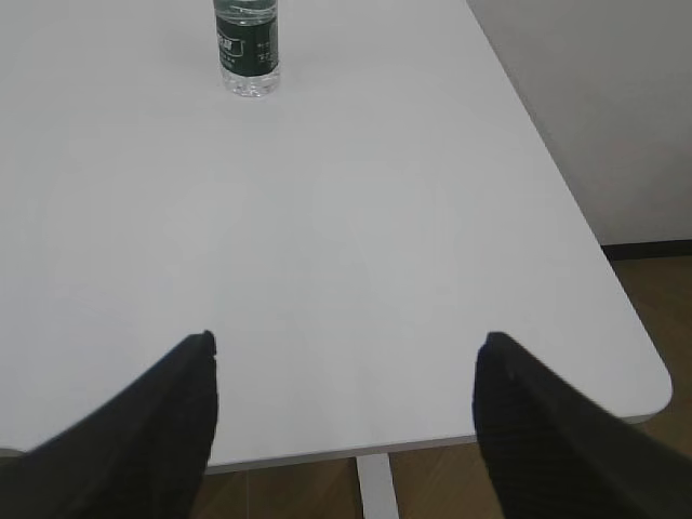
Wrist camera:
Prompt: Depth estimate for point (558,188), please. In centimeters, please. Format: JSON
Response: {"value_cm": 50}

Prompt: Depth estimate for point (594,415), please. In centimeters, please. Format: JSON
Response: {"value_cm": 8}

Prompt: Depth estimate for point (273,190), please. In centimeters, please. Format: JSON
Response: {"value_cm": 47}

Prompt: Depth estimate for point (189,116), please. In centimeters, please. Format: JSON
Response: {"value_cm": 52}

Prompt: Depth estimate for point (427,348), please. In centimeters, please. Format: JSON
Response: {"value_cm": 38}

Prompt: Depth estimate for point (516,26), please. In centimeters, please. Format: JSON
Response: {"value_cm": 83}

